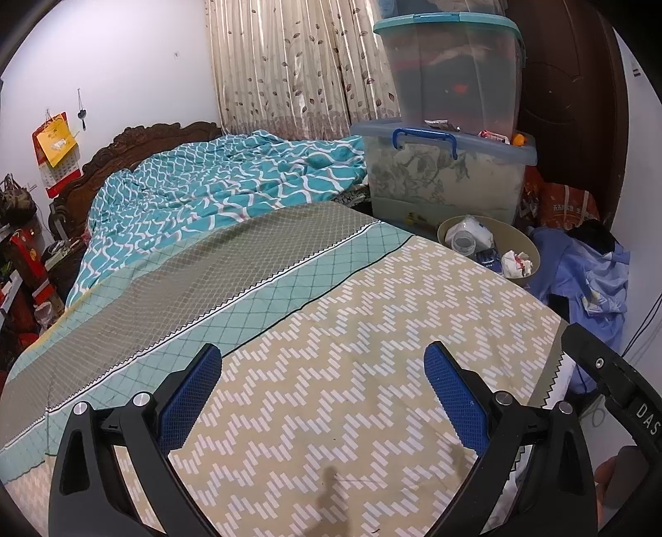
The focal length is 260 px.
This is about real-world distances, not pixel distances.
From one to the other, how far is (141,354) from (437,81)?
769mm

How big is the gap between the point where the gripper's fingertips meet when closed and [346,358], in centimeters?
12.7

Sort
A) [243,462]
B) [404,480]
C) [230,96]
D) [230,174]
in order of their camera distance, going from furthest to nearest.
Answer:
[230,96] → [230,174] → [243,462] → [404,480]

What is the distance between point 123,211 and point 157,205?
309mm

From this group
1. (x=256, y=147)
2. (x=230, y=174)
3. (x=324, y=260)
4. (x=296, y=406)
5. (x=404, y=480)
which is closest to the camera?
(x=404, y=480)

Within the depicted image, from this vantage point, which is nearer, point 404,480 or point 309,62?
point 404,480

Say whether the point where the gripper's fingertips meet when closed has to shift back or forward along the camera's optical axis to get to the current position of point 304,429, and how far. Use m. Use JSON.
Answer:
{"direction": "forward", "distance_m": 0.060}

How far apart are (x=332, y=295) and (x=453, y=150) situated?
0.369 meters

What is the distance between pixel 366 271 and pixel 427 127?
0.382m

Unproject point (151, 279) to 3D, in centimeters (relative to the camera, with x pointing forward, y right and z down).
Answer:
(42.8, -35.3, 0.1)

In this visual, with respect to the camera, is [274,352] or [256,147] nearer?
[274,352]

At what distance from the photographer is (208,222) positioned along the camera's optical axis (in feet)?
1.903

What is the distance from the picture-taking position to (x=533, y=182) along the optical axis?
809 mm

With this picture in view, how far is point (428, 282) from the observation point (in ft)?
1.055

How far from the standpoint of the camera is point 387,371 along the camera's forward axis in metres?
0.228

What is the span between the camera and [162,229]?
0.727 m

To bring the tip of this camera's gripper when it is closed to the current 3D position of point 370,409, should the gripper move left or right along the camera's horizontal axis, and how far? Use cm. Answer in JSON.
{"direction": "right", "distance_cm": 4.0}

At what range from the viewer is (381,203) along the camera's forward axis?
67.6cm

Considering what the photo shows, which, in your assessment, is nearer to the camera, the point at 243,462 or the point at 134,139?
the point at 243,462

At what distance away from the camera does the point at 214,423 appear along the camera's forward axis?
0.650 ft

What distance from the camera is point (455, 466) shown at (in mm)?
141

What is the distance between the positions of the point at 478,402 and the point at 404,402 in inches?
6.17

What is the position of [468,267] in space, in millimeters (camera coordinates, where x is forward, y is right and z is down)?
(326, 207, -17)

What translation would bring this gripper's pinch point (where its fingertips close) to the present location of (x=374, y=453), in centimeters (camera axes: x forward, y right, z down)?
(3.6, 4.0, 10.6)

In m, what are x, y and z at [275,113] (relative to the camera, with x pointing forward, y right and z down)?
(1.512, -0.353, -1.175)

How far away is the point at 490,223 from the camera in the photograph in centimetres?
46.2

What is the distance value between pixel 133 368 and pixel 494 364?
429 mm
